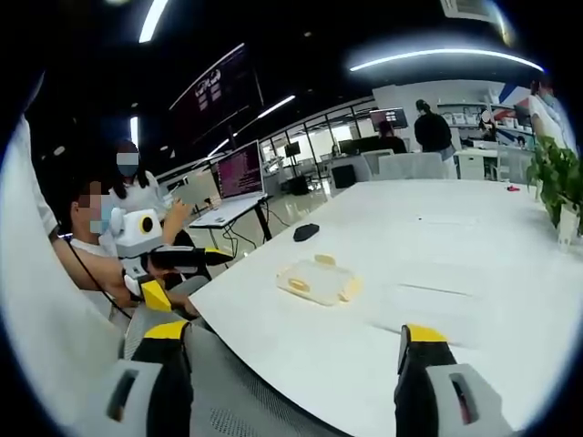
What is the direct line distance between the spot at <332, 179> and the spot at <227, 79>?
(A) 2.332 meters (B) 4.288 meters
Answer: (B) 4.288 meters
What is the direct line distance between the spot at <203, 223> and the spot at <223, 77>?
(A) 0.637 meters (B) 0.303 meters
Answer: (A) 0.637 meters
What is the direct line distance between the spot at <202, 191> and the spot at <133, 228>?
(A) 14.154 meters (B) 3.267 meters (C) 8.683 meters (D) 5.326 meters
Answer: (D) 5.326 meters
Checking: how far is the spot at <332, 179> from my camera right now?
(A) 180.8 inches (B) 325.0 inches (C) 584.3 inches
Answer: (A) 180.8 inches
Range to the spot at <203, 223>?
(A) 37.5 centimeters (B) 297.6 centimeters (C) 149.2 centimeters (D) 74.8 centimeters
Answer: (D) 74.8 centimeters
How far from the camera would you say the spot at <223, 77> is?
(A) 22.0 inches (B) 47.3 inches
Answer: (A) 22.0 inches
